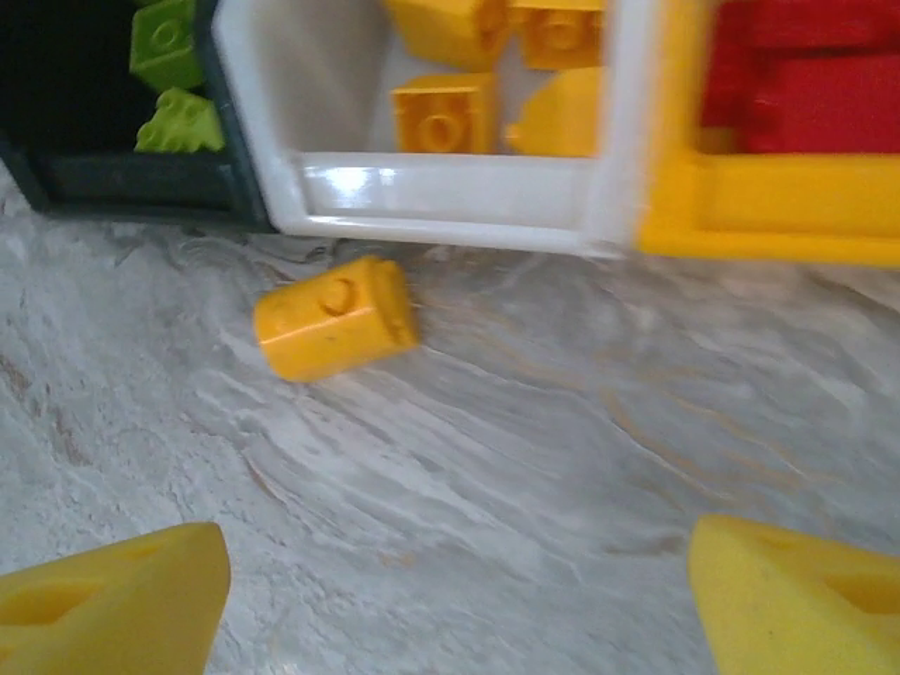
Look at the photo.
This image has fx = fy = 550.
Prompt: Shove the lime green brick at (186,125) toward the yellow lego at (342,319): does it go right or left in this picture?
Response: right

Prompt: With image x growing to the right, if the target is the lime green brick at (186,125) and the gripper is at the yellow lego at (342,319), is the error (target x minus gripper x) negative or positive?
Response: negative

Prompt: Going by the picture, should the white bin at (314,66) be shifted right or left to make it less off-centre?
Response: right

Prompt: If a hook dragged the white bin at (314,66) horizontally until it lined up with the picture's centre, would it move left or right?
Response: right

